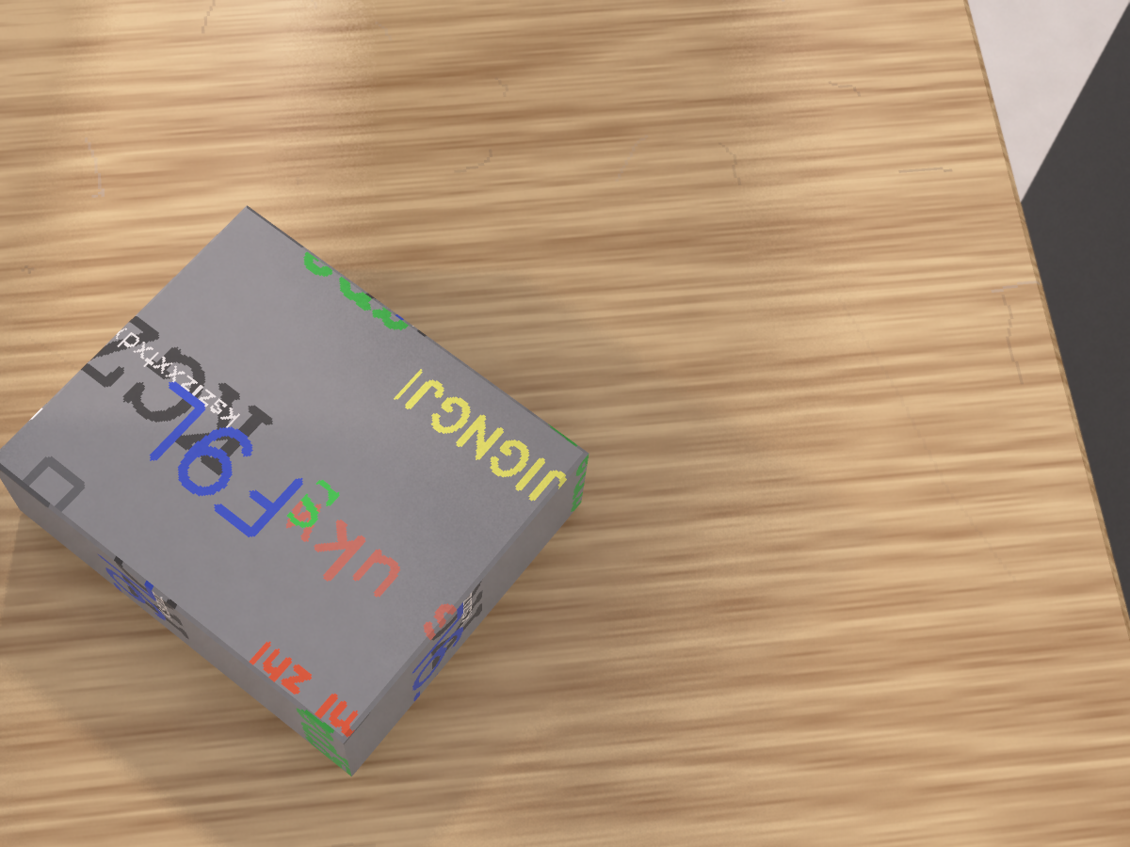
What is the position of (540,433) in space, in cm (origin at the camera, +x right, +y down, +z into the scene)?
(-0.5, 0.2, 34.3)

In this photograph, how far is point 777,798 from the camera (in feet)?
1.127

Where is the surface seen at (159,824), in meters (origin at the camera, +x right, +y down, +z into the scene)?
(-0.077, 0.076, 0.335)

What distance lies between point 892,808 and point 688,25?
18.7 cm

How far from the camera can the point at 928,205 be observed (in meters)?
0.401

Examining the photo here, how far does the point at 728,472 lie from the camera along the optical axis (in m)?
0.371

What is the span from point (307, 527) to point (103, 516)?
0.125 ft

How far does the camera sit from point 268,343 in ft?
1.142

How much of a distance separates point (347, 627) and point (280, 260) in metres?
0.078

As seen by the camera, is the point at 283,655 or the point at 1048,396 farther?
the point at 1048,396

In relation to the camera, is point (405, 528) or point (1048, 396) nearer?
point (405, 528)

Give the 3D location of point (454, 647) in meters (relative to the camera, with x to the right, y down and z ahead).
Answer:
(-0.022, 0.044, 0.347)

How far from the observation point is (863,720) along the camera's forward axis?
1.151 ft

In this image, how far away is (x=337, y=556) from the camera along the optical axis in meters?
0.330

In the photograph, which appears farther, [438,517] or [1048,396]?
[1048,396]

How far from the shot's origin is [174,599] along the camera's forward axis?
0.325m

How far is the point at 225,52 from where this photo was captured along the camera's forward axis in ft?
1.340

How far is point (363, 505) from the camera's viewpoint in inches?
13.18

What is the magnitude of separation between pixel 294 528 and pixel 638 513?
0.244 feet

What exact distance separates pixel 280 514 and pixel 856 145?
162 mm

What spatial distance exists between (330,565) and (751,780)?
3.63 inches
